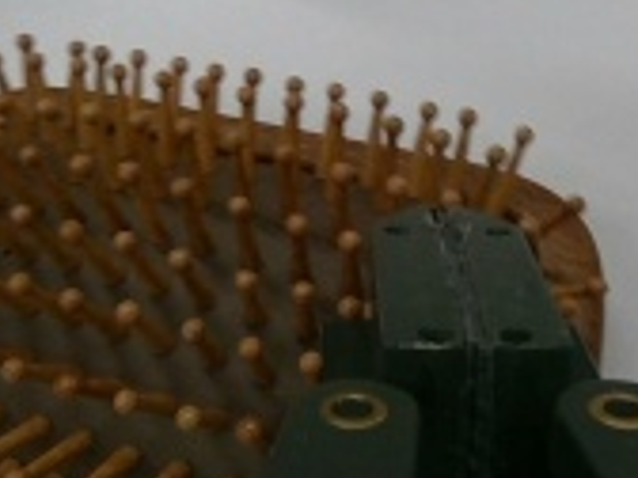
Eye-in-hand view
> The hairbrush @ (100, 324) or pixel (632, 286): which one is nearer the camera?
hairbrush @ (100, 324)
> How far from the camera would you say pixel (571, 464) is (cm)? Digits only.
6.8
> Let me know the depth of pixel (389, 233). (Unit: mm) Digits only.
106
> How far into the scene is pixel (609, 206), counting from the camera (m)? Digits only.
0.154
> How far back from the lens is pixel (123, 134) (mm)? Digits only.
140
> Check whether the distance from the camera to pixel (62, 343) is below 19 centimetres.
yes
